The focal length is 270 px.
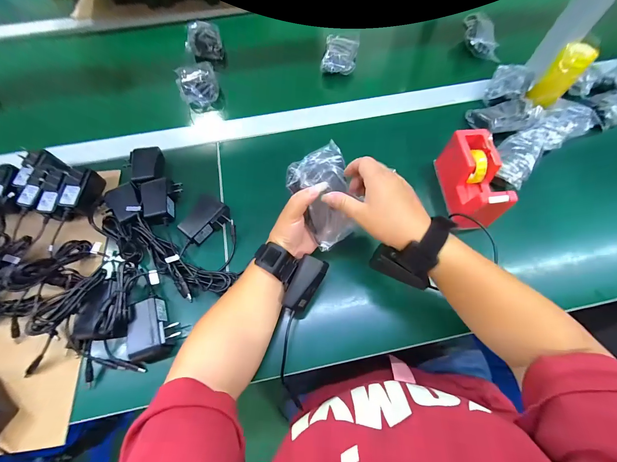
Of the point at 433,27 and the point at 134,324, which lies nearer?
the point at 134,324

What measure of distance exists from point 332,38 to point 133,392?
29.02 inches

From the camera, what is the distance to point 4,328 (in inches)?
13.98

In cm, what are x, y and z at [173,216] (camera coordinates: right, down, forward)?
(-21.3, -2.3, 42.8)

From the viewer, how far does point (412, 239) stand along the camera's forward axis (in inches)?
10.85

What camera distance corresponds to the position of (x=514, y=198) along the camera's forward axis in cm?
35.1

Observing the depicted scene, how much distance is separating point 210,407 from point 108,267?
251 millimetres

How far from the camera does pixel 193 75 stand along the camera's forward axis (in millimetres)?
554

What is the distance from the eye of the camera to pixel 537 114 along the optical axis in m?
0.47

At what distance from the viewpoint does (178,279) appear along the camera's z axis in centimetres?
36.8

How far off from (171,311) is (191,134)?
1.074ft

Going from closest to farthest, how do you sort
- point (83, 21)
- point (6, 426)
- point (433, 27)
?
point (6, 426), point (83, 21), point (433, 27)

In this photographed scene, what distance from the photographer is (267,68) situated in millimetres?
766

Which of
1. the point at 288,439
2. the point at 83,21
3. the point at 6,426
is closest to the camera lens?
the point at 288,439

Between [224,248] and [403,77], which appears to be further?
[403,77]

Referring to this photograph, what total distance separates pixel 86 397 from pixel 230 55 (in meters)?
0.78

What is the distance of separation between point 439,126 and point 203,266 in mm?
501

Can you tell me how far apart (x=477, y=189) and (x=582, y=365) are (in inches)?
9.83

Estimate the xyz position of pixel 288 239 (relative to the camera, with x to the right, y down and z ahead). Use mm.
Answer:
(-25, 10, 337)

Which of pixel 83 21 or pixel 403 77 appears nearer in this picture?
pixel 83 21

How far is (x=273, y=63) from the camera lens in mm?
766

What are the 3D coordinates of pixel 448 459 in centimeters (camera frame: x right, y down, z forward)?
(9.9, 16.1, 19.0)

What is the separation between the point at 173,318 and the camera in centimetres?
37.0
